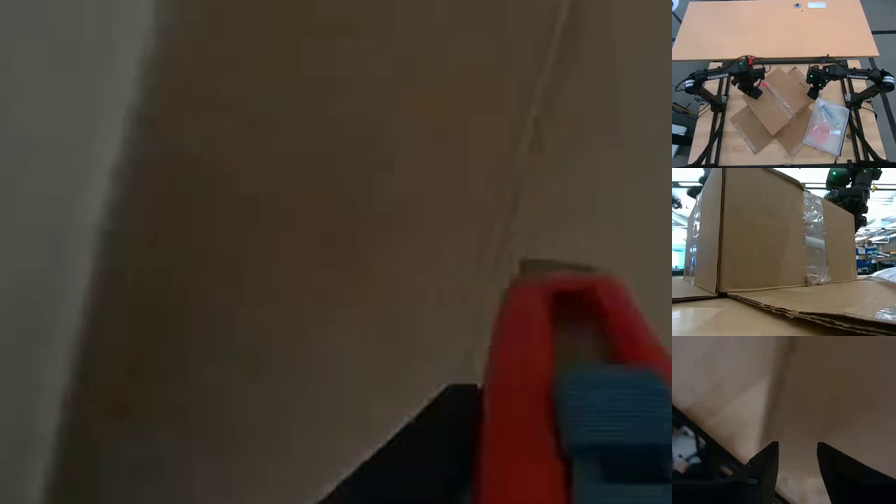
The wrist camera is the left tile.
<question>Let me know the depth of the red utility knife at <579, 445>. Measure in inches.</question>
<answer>2.8</answer>
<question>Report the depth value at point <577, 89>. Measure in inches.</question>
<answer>8.2</answer>
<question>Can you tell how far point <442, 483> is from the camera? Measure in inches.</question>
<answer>2.9</answer>
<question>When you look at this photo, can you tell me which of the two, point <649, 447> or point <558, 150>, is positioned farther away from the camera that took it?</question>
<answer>point <558, 150></answer>
